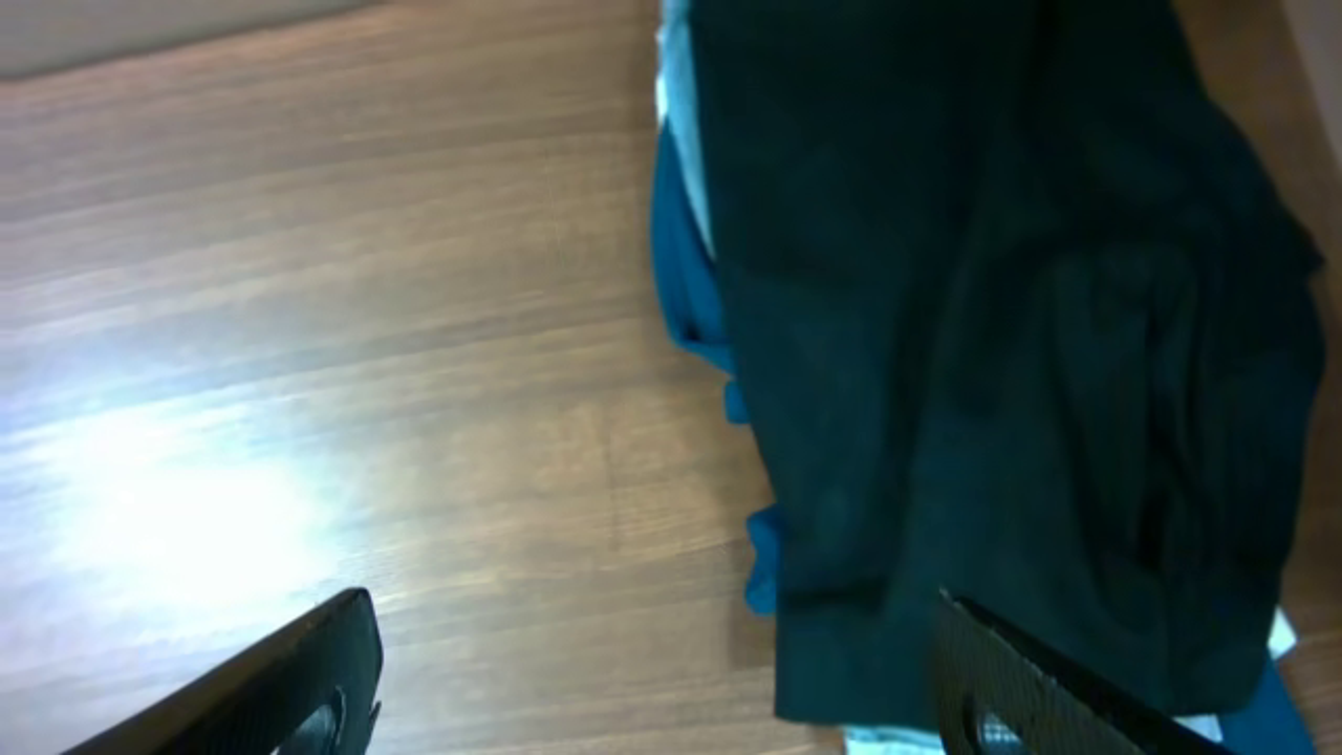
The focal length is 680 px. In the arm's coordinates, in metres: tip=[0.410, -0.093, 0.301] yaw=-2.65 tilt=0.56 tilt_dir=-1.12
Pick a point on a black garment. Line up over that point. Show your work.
Black garment: pixel (1018, 259)
Going straight down, the gripper lands at: (654, 504)
Gap right in the image ≈ 0.167 m
Gap up in the image ≈ 0.118 m
Image right, in the arm's axes = (cos(yaw), sin(yaw)) = (cos(-2.65), sin(-2.65)) = (-0.882, -0.472)
Image up, in the arm's axes = (-sin(yaw), cos(yaw)) = (0.472, -0.882)
Move = gap right × image right + gap up × image up = 0.167 × (-0.882, -0.472) + 0.118 × (0.472, -0.882) = (-0.092, -0.183) m
Target = tip + move = (0.410, -0.093) + (-0.092, -0.183) = (0.318, -0.276) m
Distance to move = √((-0.092)² + (-0.183)²) = 0.205 m
Lined up before moving (within 0.02 m)? 0.205 ≥ 0.02, so no
